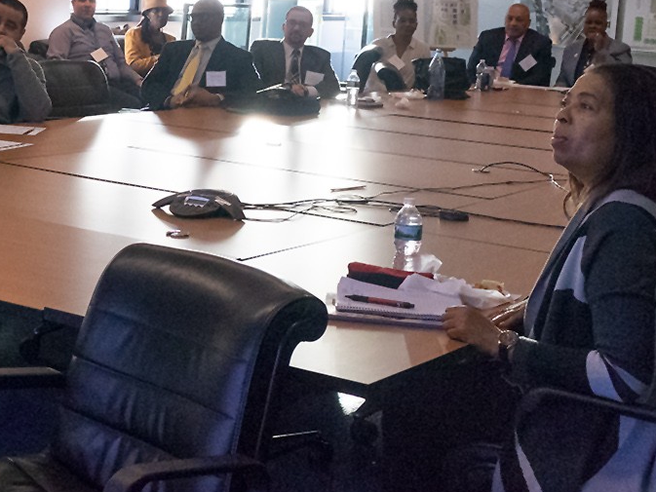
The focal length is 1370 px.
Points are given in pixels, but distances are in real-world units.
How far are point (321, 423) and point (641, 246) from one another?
5.74 ft

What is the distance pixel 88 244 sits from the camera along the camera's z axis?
132 inches

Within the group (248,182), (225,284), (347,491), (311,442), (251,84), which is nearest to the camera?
(225,284)

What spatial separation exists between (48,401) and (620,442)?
7.02 feet

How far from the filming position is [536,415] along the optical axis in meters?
2.49

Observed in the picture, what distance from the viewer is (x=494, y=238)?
387 cm

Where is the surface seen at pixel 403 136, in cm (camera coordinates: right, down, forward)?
(34, -50, 633)

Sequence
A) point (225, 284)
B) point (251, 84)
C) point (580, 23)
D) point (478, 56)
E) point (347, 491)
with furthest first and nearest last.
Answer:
1. point (580, 23)
2. point (478, 56)
3. point (251, 84)
4. point (347, 491)
5. point (225, 284)

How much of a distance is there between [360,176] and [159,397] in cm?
270

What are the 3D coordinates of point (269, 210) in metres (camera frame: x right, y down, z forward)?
(-0.17, -0.10, 4.04)

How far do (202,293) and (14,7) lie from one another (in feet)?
12.8

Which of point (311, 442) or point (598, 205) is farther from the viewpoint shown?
point (311, 442)

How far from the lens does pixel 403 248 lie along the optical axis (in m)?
3.39

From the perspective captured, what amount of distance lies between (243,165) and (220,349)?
9.25ft

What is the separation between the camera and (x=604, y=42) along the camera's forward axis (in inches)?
377

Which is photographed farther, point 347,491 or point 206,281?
point 347,491

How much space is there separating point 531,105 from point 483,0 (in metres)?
5.89

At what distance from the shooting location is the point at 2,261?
3.08 m

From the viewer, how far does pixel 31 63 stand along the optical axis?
5.83 metres

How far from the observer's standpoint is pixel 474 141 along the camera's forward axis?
6323 mm

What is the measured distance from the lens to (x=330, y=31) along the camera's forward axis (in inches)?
542

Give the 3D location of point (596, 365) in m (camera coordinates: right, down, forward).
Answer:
(0.45, 0.20, 2.44)

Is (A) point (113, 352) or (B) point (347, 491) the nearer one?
(A) point (113, 352)
